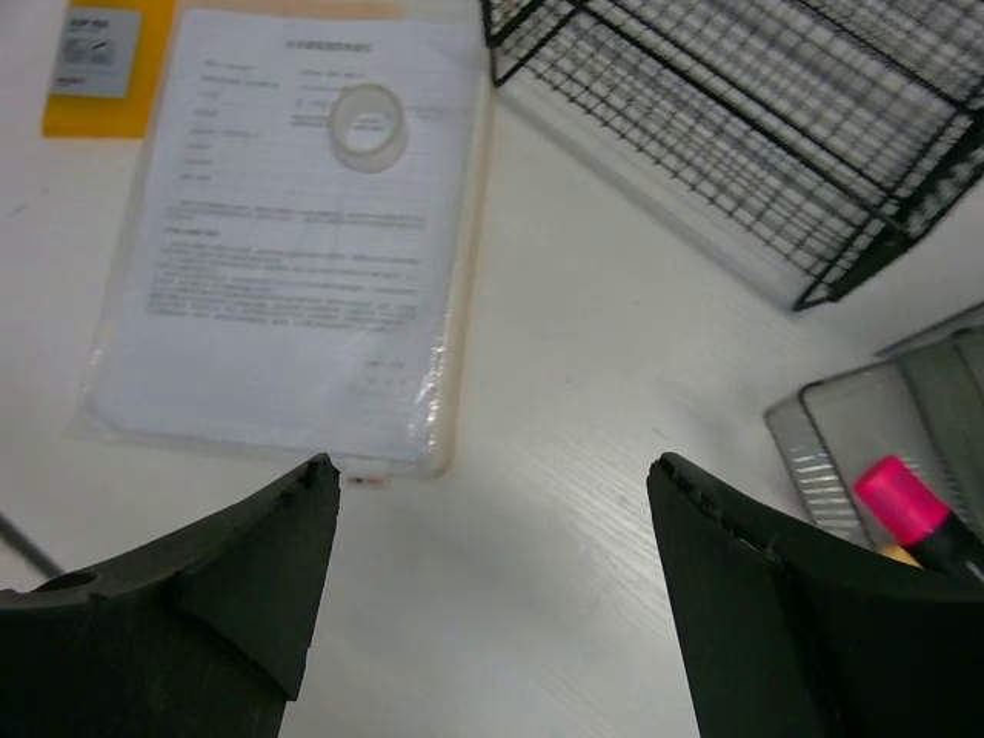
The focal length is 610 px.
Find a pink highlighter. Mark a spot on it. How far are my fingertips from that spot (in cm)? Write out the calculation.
Where the fingertips would meet: pixel (491, 468), depth ≈ 14.9 cm
Pink highlighter: pixel (907, 508), depth ≈ 26.3 cm
Forward = object depth − fingertip depth = 26.3 − 14.9 = 11.4 cm
Right of the fingertips ≈ 18.1 cm
Down from the fingertips ≈ 3.6 cm
Total distance = √(forward² + right² + down²) = √(11.4² + 18.1² + 3.6²) = 21.7 cm
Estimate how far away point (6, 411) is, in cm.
37.6
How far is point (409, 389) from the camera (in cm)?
36.0
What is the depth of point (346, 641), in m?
0.334
